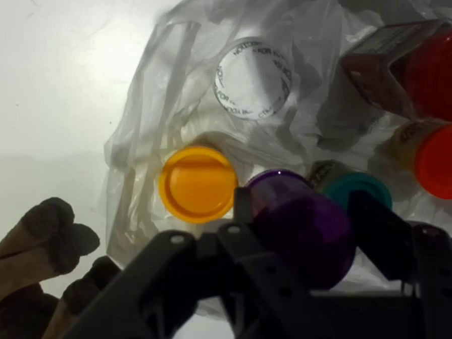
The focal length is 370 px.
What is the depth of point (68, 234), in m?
0.285
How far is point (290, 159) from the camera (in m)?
0.276
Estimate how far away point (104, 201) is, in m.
0.296
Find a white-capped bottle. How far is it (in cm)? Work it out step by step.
Pixel: (253, 78)
Edge pixels: (218, 63), (287, 99)
Span in pixels = √((287 - 218)² + (99 - 63)²) = 78 px
Actual span ≈ 4.0 cm
Distance = focal length × actual span / span in pixels = 370 × 4.0 / 78 = 19.0 cm
